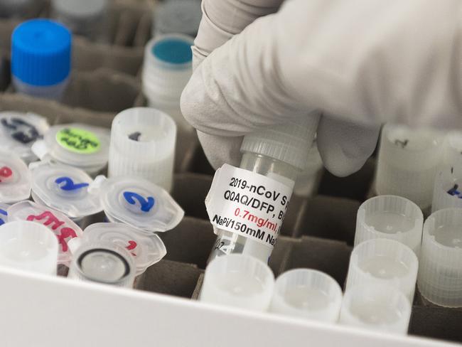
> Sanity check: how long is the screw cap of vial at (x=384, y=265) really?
Roughly 1.2 centimetres
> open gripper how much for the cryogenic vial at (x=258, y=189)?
Roughly 1.3 centimetres
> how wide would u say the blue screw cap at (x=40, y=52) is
Roughly 1.2 centimetres
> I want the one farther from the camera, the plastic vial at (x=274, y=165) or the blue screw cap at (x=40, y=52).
The blue screw cap
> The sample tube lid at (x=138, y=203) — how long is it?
Roughly 1.8 centimetres
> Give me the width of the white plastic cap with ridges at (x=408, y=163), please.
Roughly 1.3 centimetres
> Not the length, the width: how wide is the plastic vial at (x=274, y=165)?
Roughly 1.0 centimetres
